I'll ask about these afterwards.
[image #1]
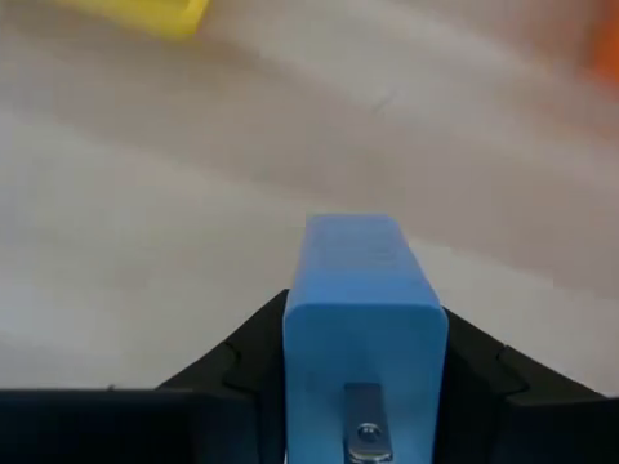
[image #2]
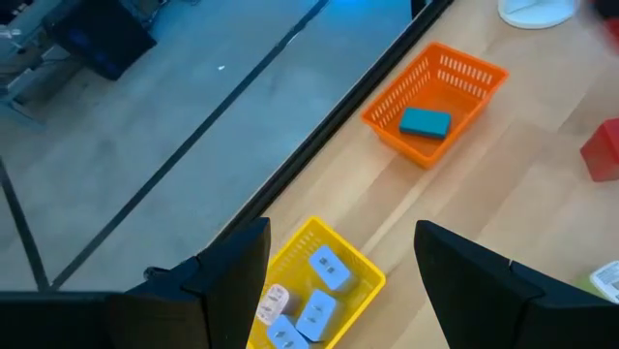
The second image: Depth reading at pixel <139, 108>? 2147 mm
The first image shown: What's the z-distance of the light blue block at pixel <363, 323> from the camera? 68 mm
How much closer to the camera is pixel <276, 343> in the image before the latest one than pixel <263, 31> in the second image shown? 2017 mm
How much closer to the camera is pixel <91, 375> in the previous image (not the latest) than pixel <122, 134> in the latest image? 1897 mm
